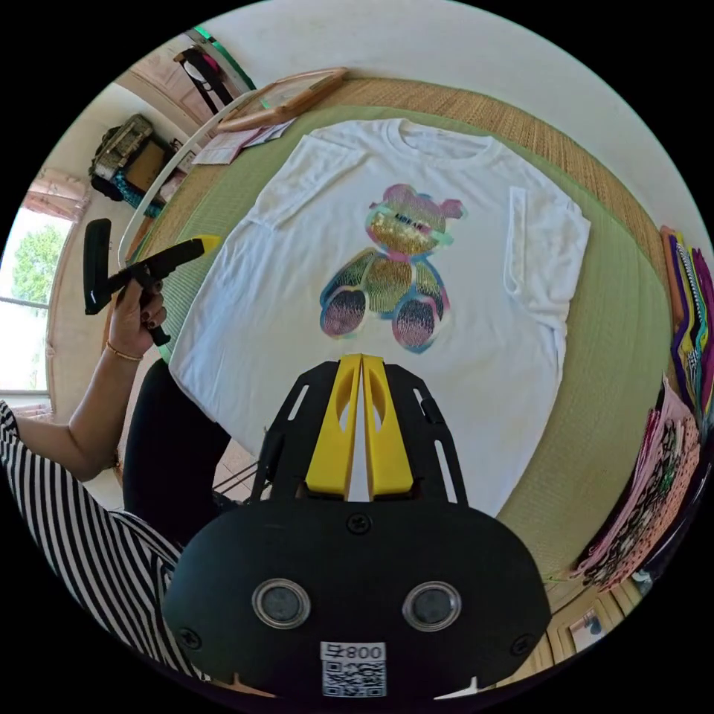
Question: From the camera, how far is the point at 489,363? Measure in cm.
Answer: 22.2 centimetres

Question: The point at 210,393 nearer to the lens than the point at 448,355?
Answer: Nope

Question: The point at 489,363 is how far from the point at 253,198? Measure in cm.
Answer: 52.5 centimetres

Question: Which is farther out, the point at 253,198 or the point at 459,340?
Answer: The point at 253,198

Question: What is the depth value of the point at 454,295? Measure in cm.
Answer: 23.4 centimetres

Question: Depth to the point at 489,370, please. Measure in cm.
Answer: 22.1 centimetres

